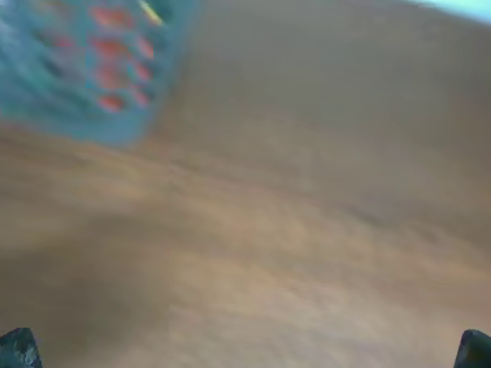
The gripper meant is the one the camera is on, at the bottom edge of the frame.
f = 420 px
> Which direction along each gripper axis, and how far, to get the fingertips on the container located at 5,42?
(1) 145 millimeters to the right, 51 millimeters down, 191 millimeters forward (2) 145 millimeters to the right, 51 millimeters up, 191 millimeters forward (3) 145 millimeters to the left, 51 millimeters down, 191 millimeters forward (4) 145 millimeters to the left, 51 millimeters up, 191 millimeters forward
4
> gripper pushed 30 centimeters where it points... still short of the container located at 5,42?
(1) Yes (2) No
2
